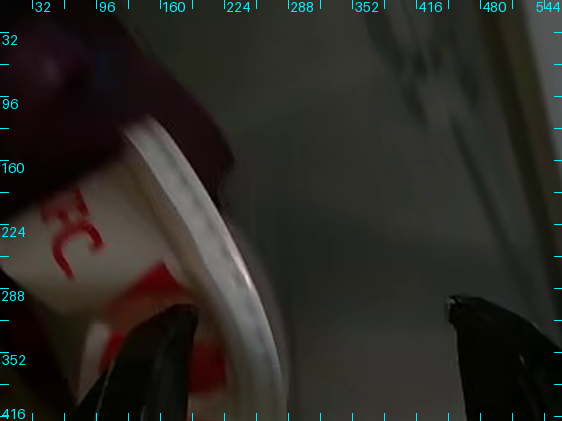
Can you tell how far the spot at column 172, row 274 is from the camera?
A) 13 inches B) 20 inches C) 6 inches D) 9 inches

C)

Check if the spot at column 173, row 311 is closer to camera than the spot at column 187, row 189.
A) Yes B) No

A)

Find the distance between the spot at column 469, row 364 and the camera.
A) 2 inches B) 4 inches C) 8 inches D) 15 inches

B)

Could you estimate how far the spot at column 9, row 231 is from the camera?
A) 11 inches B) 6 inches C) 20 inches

B)

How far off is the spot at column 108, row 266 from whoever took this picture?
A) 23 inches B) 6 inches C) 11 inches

B)

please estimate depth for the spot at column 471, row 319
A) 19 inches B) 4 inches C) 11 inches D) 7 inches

B)

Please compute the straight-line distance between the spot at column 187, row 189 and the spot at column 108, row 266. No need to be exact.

1 inch

